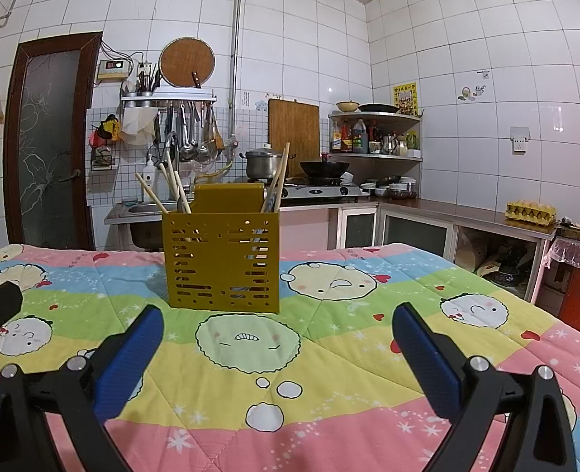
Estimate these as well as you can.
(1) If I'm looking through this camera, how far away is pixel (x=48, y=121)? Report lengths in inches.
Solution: That's 43.7 in.
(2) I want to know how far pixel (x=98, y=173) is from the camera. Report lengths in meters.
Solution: That's 1.354 m.
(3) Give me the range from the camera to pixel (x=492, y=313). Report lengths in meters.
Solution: 0.286 m or so.
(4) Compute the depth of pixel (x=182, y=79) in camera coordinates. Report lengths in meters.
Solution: 1.460 m from the camera.
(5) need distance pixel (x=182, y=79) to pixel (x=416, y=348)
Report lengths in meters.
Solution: Around 1.857 m, point to point.
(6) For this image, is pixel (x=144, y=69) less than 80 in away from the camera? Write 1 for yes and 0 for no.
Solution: 1
